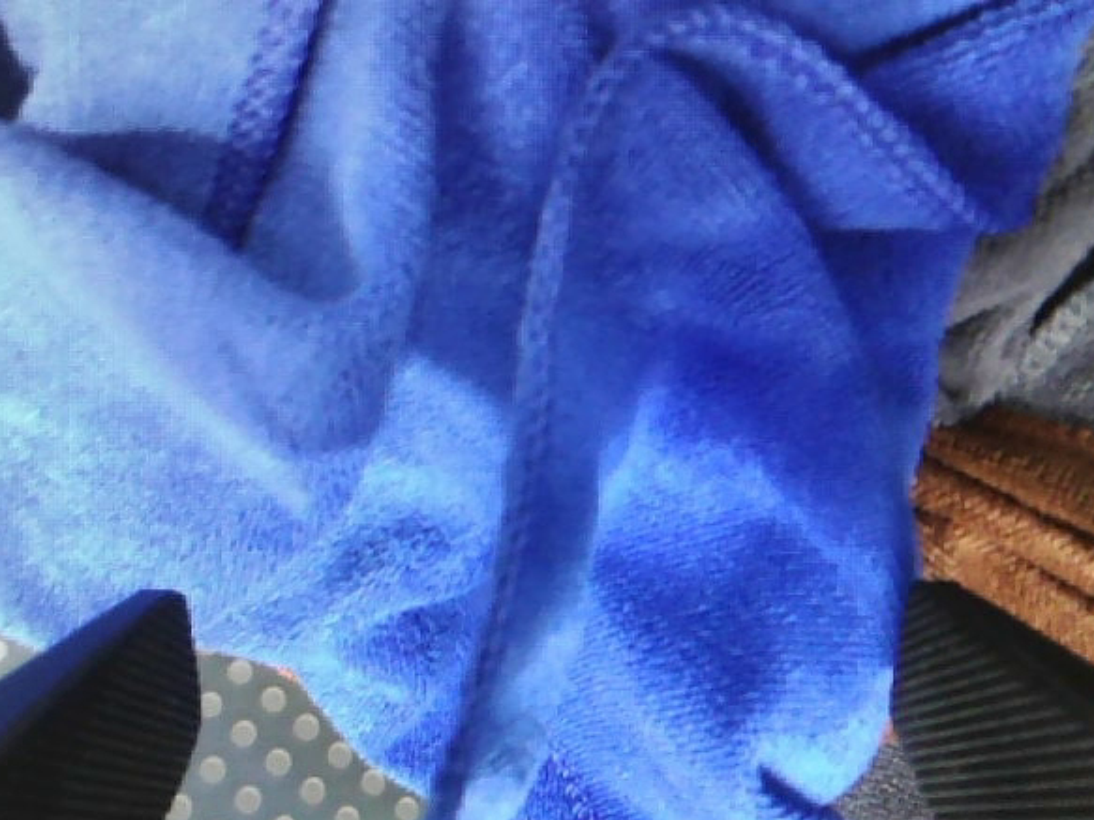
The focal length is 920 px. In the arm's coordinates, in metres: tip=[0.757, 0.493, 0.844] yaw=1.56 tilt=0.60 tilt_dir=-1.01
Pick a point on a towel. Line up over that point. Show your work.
Towel: pixel (475, 342)
Where the gripper would land: (543, 652)
Gap right in the picture ≈ -0.028 m
Gap up in the picture ≈ 0.023 m
Picture right, in the arm's axes = (cos(yaw), sin(yaw)) = (cos(1.56), sin(1.56)) = (0.011, 1.000)
Picture up, in the arm's axes = (-sin(yaw), cos(yaw)) = (-1.000, 0.011)
Move = gap right * picture right + gap up * picture up = -0.028 * (0.011, 1.000) + 0.023 * (-1.000, 0.011) = (-0.023, -0.028) m
Target = tip + move = (0.757, 0.493) + (-0.023, -0.028) = (0.734, 0.465) m
Distance to move = sqrt((-0.023)^2 + (-0.028)^2) = 0.036 m
Already lined up (within 0.02 m)? 0.036 >= 0.02, so no
